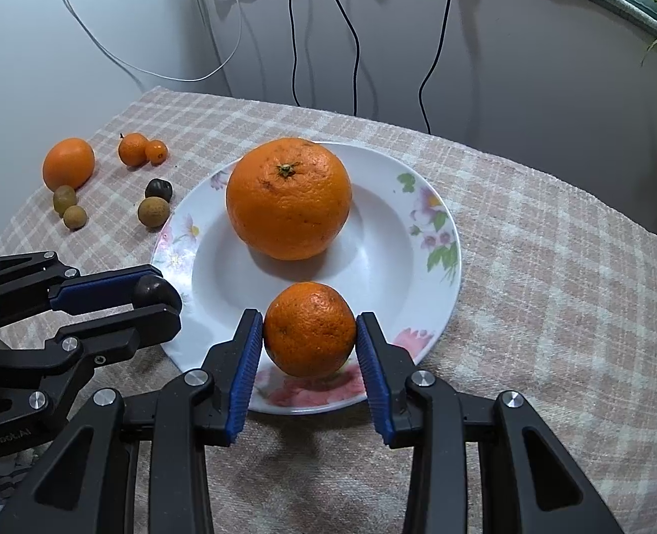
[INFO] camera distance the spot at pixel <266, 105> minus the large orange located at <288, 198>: 16 centimetres.
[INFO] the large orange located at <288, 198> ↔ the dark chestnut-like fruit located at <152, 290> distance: 8 centimetres.
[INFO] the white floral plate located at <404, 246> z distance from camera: 17 centimetres.
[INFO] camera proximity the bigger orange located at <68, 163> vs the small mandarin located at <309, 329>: The small mandarin.
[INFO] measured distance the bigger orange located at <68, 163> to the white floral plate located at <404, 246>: 36 centimetres.
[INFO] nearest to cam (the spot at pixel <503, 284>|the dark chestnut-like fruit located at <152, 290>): The dark chestnut-like fruit located at <152, 290>.
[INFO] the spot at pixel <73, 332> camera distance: 9 centimetres.
